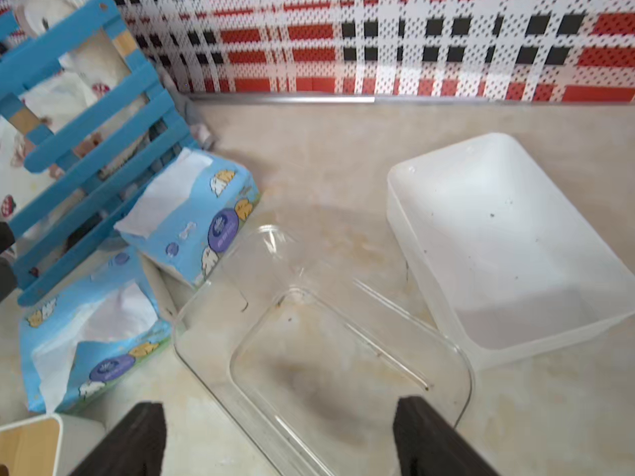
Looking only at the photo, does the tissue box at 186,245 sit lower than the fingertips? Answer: No.
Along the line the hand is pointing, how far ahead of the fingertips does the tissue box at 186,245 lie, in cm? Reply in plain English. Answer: Looking down the gripper's axis, the fingertips are behind the tissue box at 186,245 by 25.3 centimetres.
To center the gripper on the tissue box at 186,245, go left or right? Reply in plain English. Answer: The tissue box at 186,245 lies to the gripper's left.
